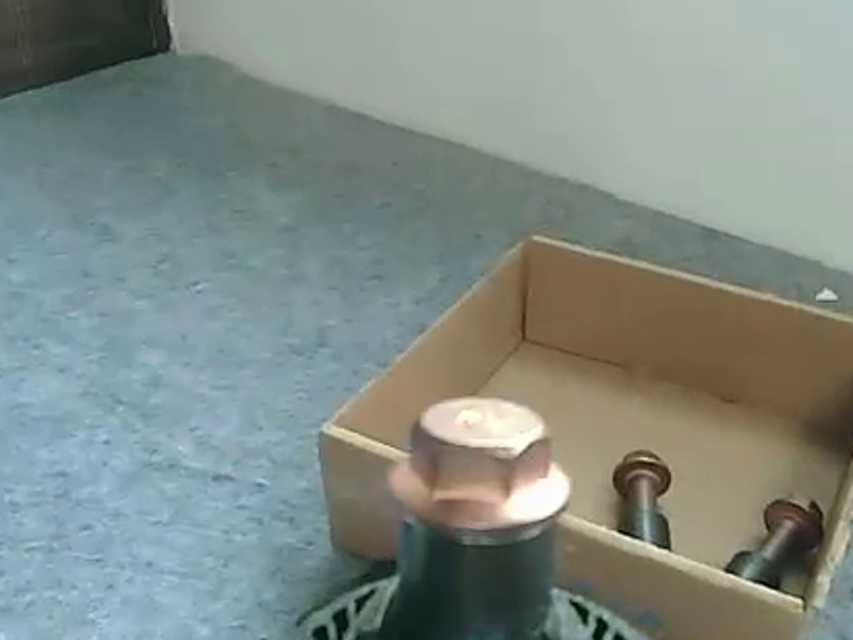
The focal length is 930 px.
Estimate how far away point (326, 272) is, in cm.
47.3
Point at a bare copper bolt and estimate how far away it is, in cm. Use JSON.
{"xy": [642, 479], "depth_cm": 32.3}
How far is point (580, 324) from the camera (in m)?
0.394
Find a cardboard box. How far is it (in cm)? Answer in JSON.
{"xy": [748, 388], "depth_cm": 37.6}
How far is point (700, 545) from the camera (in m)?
0.322
